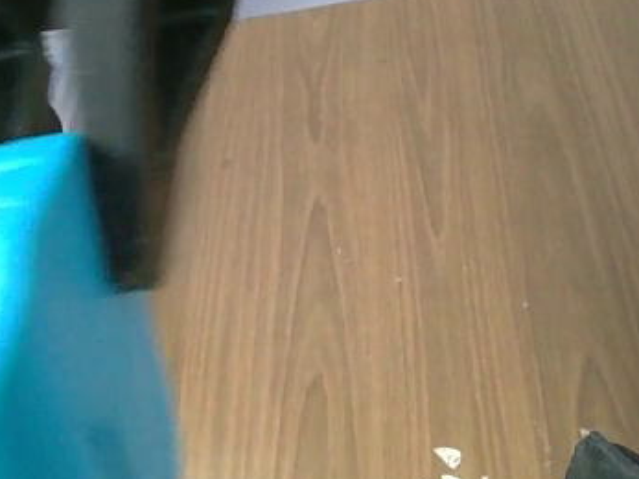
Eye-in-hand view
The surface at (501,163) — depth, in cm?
Approximately 45.5 cm
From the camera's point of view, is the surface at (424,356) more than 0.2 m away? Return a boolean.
True
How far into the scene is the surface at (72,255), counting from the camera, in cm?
Approximately 7.9 cm
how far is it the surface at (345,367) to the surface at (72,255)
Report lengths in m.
Approximately 0.315 m
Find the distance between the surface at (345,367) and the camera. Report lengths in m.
Approximately 0.384 m
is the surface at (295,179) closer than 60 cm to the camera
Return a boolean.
True
